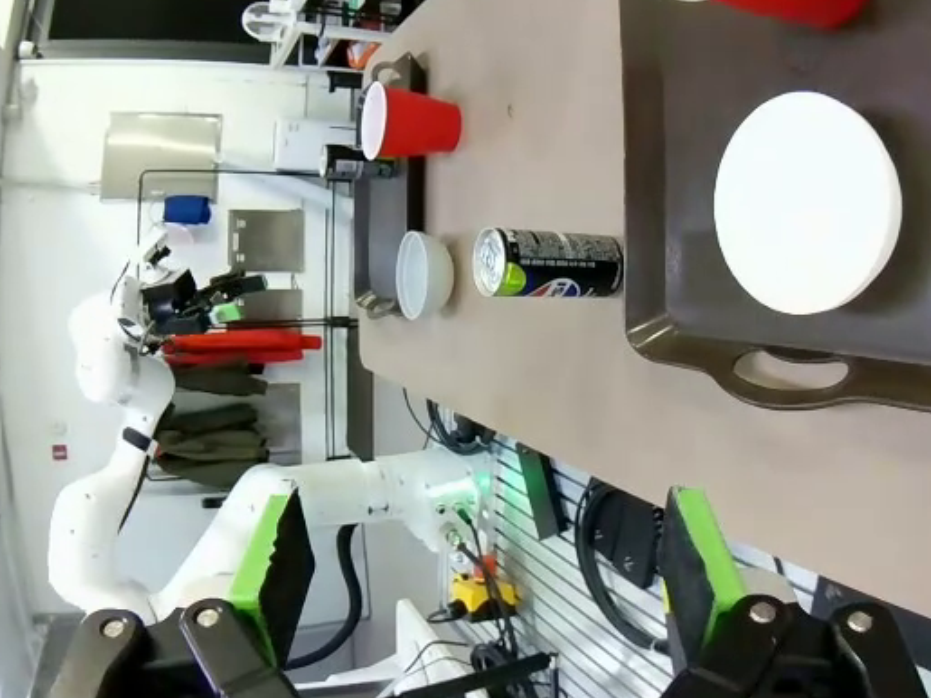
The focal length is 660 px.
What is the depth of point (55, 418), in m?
3.39
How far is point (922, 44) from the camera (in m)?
0.26
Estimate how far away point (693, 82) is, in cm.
43.9
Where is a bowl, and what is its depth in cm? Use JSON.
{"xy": [808, 201], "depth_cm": 27.9}
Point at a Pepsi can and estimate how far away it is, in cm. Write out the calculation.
Pixel: (554, 263)
Edge pixels: (547, 232), (547, 297)
Size in the image = 297 - 232 = 65 px
Actual size ~ 5.1 cm
Distance from the camera = focal length * actual size / size in the image = 660 * 5.1 / 65 = 51.8 cm
